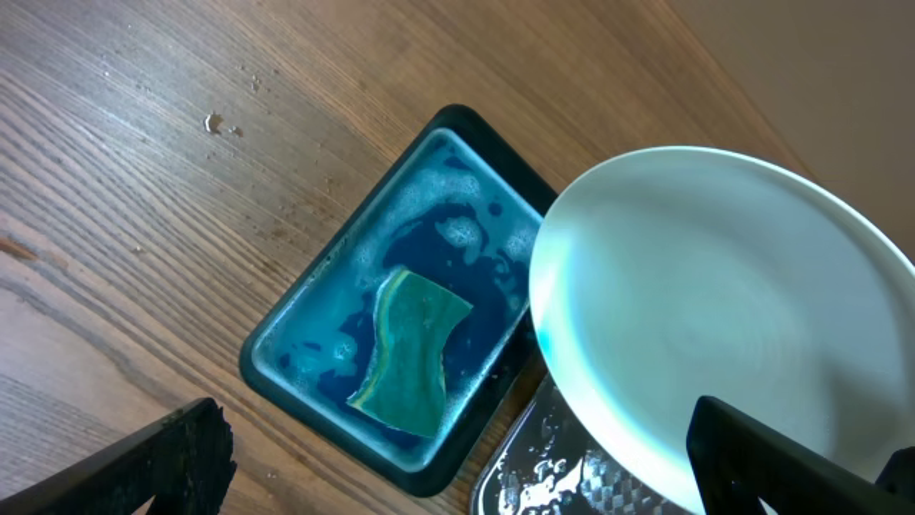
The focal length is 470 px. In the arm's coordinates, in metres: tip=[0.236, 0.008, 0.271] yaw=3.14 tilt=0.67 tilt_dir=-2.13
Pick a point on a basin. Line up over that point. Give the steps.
Basin: at (308, 322)
Spot straight below the gripper: (312, 335)
Error right in the image ~ -0.003 m
Error up in the image ~ 0.010 m
Image right, in the arm's axes = (cos(yaw), sin(yaw)) = (cos(3.14), sin(3.14)) = (-1.000, 0.002)
Image up, in the arm's axes = (-sin(yaw), cos(yaw)) = (-0.002, -1.000)
Move = error right * image right + error up * image up = -0.003 * (-1.000, 0.002) + 0.010 * (-0.002, -1.000) = (0.003, -0.010) m
New position = tip + move = (0.236, 0.008) + (0.003, -0.010) = (0.239, -0.002) m
Length of the move = sqrt(0.003**2 + (-0.010)**2) = 0.010 m
Lined up to begin with (within 0.02 m)? 0.010 < 0.02, so yes
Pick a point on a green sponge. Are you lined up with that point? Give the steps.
Green sponge: at (412, 355)
Spot straight below the gripper: (312, 335)
Error right in the image ~ 0.079 m
Error up in the image ~ -0.017 m
Image right, in the arm's axes = (cos(yaw), sin(yaw)) = (cos(3.14), sin(3.14)) = (-1.000, 0.002)
Image up, in the arm's axes = (-sin(yaw), cos(yaw)) = (-0.002, -1.000)
Move = error right * image right + error up * image up = 0.079 * (-1.000, 0.002) + (-0.017) * (-0.002, -1.000) = (-0.079, 0.017) m
New position = tip + move = (0.236, 0.008) + (-0.079, 0.017) = (0.157, 0.025) m
Length of the move = sqrt((-0.079)**2 + 0.017**2) = 0.081 m
Lined up (within 0.02 m)? 0.081 >= 0.02, so no
